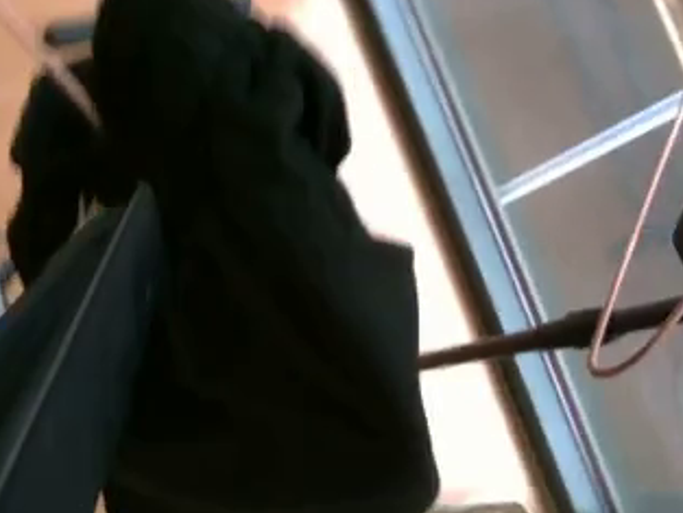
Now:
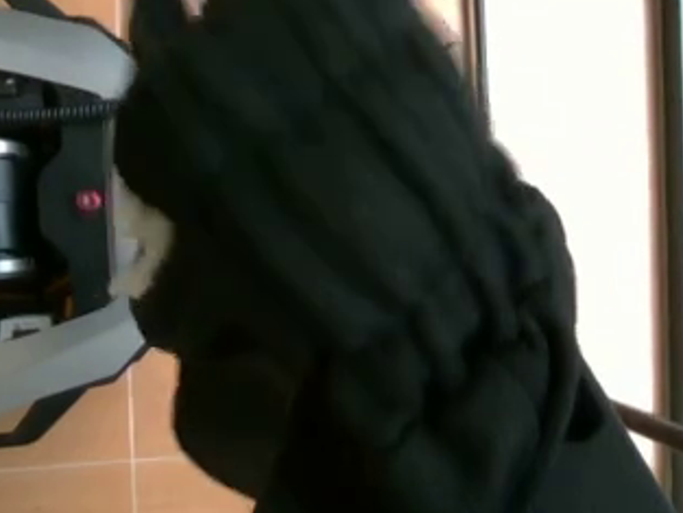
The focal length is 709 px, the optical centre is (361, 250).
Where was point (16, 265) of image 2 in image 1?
out of view
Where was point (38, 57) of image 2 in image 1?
out of view
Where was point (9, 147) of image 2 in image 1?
out of view
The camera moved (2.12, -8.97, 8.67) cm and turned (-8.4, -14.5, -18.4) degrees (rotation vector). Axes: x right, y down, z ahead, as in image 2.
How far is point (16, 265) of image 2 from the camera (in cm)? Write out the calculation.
Same point in image 1: out of view, so can't triangulate
Estimated depth ≈ 95.1 cm
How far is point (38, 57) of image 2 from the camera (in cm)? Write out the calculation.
Same point in image 1: out of view, so can't triangulate
Estimated depth ≈ 95.7 cm
